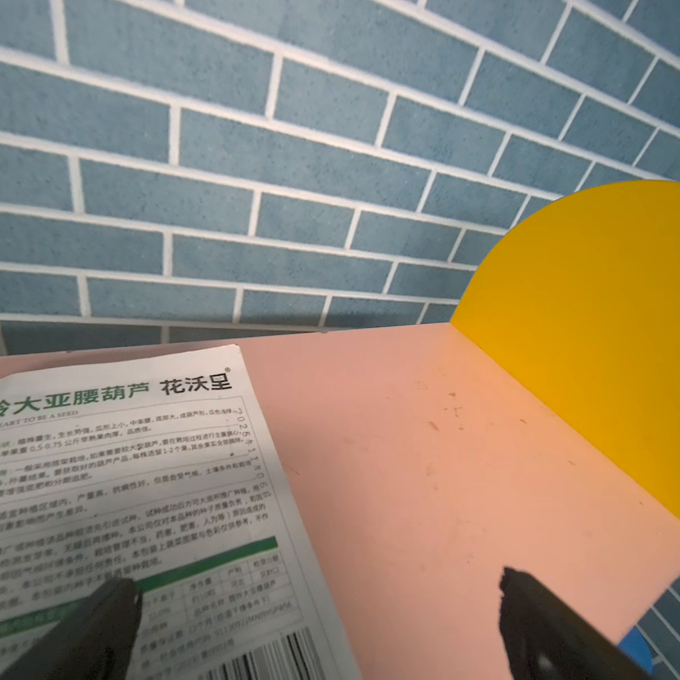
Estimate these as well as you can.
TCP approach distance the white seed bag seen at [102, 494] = 38 millimetres.
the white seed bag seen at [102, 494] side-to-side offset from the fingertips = Left by 75 millimetres.
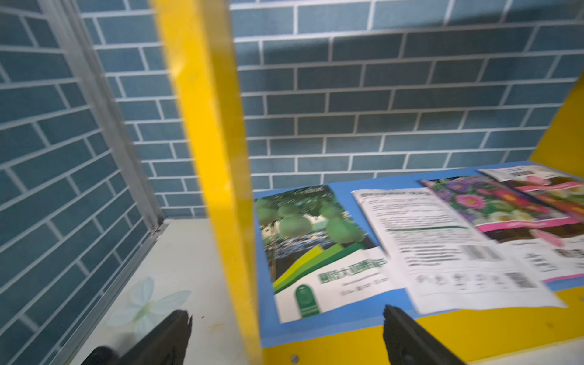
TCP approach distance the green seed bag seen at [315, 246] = 100 millimetres.
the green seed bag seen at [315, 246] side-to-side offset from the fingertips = Right by 31 millimetres.
